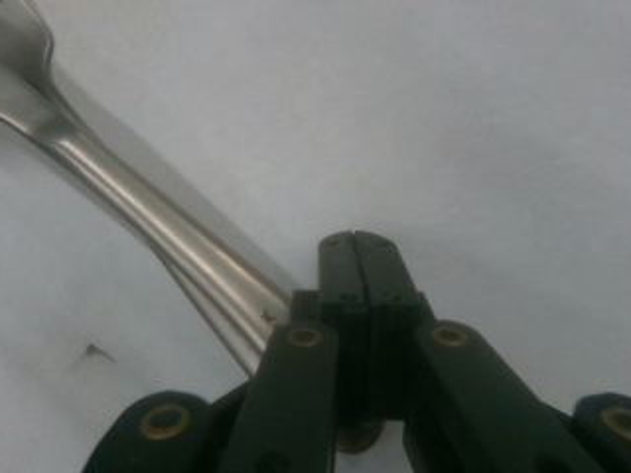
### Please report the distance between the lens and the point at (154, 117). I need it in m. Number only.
0.127

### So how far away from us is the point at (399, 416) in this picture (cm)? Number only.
7.6

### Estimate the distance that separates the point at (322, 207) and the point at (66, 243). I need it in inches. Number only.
3.0

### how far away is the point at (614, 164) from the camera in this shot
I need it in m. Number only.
0.111

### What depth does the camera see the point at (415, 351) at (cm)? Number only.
7.0

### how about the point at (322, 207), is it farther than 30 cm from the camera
No.

